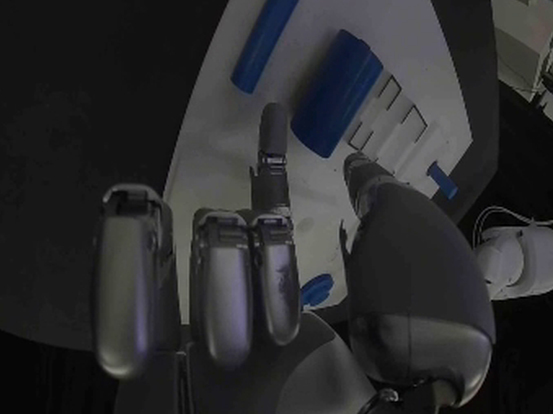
(1) Planning a pinch grasp: is the thick cylinder seen at (333, 90) narrower than the 70 millimetres finger gap? Reply YES or NO.
Solution: YES
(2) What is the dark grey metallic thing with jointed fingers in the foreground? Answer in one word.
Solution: Hand
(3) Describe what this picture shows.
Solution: A dark metallic robotic hand reaches over a pale board or tabletop. Several blue pieces lie on it, including a thick cylinder and a thinner one, next to a pale part with rectangular openings. The surroundings are mostly dark, with some white equipment off to the right.
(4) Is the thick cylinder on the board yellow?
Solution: No, it's blue.
(5) Need depth of the thin cylinder seen at (265, 35) from the camera.
Solution: Close to 97 millimetres.
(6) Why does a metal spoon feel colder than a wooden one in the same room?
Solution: Metal conducts heat away from your skin faster than wood does.
